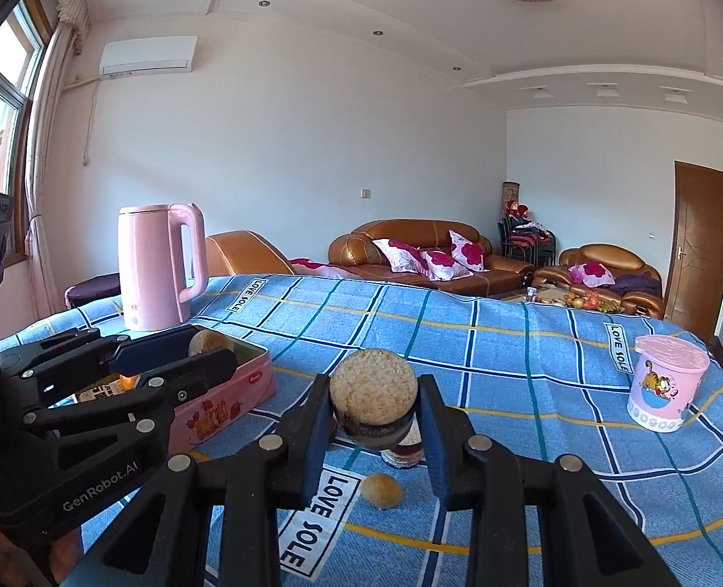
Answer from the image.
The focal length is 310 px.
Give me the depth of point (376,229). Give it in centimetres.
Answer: about 278.0 cm
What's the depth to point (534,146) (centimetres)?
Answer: about 361.0 cm
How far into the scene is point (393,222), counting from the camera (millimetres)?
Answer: about 2898 mm
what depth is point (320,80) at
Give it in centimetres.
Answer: about 234.5 cm
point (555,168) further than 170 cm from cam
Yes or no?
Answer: yes
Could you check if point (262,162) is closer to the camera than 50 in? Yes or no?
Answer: no
